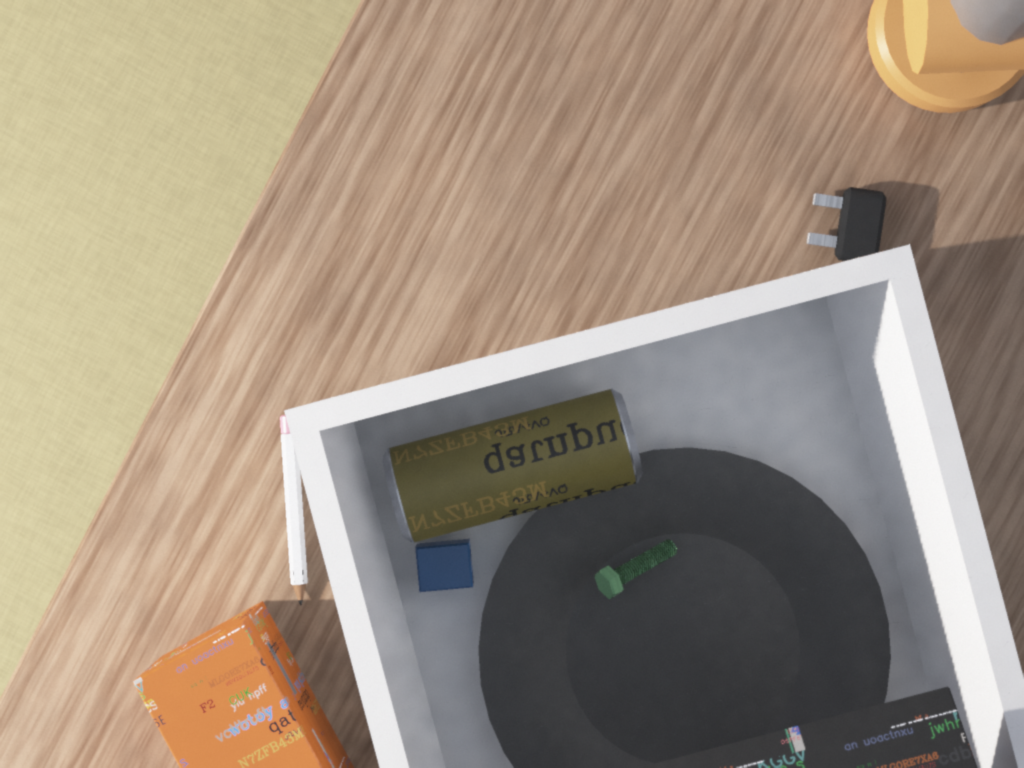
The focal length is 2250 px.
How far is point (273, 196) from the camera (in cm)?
126.0
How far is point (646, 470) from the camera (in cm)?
124.4
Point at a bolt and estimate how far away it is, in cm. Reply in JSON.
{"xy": [633, 568], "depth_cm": 123.5}
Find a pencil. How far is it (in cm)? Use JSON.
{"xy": [294, 512], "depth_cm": 125.4}
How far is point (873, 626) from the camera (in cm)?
124.5
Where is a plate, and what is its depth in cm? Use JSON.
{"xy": [683, 627], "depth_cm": 125.7}
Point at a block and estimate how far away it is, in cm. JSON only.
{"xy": [444, 565], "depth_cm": 123.3}
